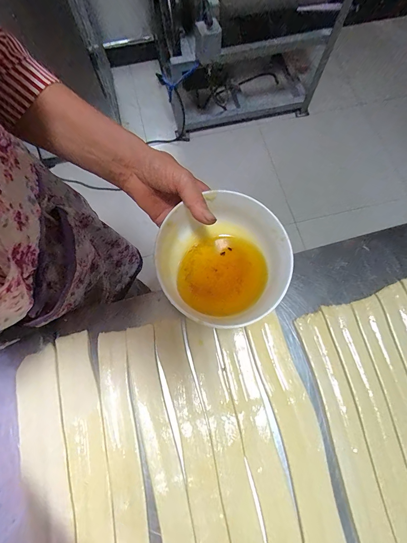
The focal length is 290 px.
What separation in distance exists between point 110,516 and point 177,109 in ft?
4.869

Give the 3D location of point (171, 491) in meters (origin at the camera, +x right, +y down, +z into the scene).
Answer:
(-0.041, 0.285, 0.373)

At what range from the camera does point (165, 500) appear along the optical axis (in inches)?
14.56

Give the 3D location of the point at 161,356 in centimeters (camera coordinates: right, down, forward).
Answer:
(-6.2, 12.6, 42.7)

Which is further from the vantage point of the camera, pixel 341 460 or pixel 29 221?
pixel 341 460

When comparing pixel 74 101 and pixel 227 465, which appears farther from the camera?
pixel 227 465

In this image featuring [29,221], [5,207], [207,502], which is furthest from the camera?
[207,502]

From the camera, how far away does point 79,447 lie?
1.273 ft

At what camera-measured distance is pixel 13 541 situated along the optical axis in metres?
0.361

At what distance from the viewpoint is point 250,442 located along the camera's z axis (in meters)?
0.391

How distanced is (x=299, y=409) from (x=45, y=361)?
0.368 meters

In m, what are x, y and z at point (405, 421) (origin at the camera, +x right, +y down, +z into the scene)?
(0.283, 0.210, 0.403)

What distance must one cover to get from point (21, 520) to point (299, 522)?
355 mm

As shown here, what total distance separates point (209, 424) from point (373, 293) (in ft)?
1.051

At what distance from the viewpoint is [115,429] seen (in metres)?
0.394

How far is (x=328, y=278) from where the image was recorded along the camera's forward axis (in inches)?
18.30

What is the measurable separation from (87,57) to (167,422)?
1168mm

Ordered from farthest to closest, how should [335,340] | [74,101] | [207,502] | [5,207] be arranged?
[335,340] > [207,502] > [74,101] > [5,207]

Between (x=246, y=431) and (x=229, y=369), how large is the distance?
0.083 metres

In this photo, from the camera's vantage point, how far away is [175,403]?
406mm

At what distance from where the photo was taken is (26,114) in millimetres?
298

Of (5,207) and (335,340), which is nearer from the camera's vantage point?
(5,207)

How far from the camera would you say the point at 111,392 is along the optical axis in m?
0.404
